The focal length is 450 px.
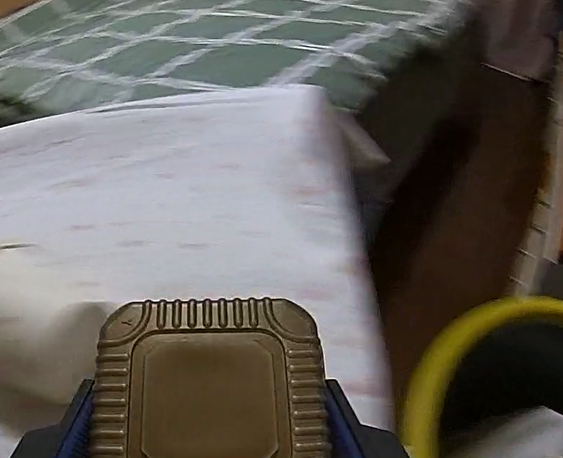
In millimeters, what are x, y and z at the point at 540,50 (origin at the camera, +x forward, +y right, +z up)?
(2227, 1596, 1097)

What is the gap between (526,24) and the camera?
86.68 inches

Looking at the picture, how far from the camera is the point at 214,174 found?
1.124 ft

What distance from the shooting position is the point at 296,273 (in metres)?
0.27

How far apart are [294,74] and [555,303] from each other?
2.330ft

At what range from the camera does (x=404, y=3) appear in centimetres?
143.8

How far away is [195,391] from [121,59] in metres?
1.25

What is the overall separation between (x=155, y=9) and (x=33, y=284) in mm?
1706

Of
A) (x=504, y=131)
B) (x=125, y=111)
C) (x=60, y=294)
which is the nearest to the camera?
(x=60, y=294)

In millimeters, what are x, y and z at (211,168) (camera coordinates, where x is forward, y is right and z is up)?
(348, -54, 48)

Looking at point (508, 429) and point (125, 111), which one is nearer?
point (508, 429)

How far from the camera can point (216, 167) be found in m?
0.35

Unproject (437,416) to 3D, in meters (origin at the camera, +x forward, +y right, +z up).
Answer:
(0.246, 0.099, -0.110)

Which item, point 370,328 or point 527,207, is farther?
point 527,207

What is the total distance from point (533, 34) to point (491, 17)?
27.4 cm

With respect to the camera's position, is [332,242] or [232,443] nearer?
[232,443]

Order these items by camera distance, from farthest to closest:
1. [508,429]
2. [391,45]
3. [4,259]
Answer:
1. [391,45]
2. [508,429]
3. [4,259]

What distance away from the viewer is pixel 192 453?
0.08 metres

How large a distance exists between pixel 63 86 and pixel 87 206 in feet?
3.01

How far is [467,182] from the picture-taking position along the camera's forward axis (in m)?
1.70

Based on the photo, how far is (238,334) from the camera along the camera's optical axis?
0.333 ft

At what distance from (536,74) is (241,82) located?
90.70 inches

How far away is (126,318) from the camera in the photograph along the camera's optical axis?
10.1 centimetres
